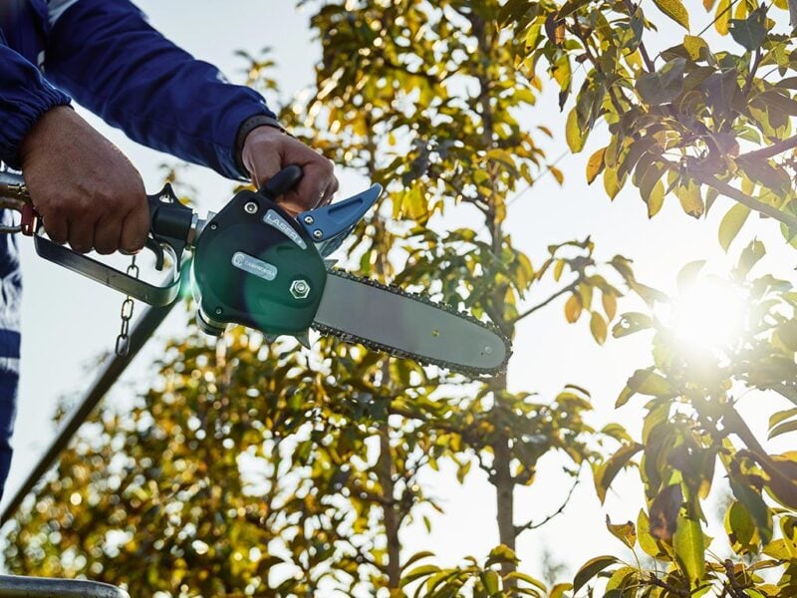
Input: does the surface at [272, 135] sit closer to the lens than the surface at [680, 456] does
Output: No.
Input: What's the camera's distance to the green leaf located at [690, 549]? Roughly is fine.
Output: Around 128 cm.
Input: Let me know the depth of the hanging metal chain located at [127, 315]. Roughly is fine.
Output: Around 133 cm.
